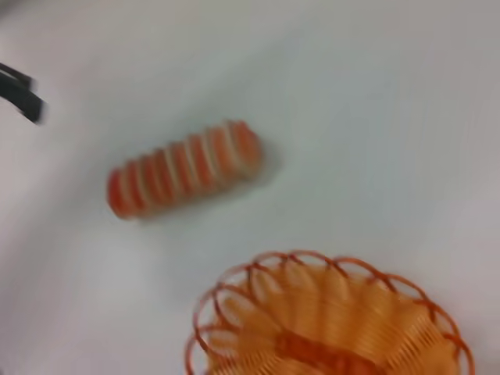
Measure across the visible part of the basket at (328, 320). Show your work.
Real span ≈ 18.6 cm
Opposite edges: (196, 312), (446, 312)
Span in the image = 446 − 196 = 250 px
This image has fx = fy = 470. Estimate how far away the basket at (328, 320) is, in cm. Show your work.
Depth = focal length × real span ÷ span in the image = 470 × 18.6 ÷ 250 = 35.0 cm
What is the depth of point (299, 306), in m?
0.339
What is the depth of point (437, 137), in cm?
37.6
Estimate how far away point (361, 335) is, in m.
0.314
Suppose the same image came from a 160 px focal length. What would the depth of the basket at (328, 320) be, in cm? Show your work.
Depth = focal length × real span ÷ span in the image = 160 × 18.6 ÷ 250 = 11.9 cm
